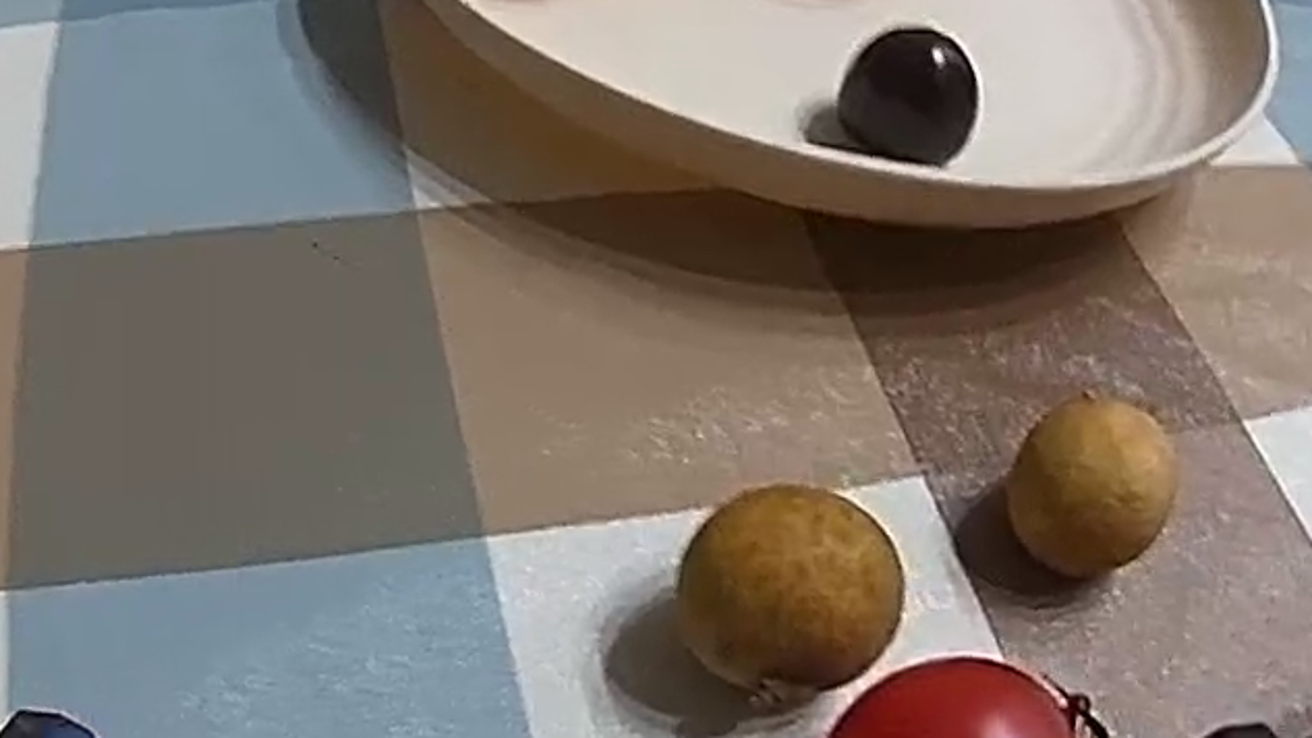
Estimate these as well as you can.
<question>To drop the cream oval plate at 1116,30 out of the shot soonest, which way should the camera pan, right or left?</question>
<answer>left</answer>
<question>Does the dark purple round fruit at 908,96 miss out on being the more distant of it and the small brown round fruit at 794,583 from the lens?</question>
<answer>no</answer>
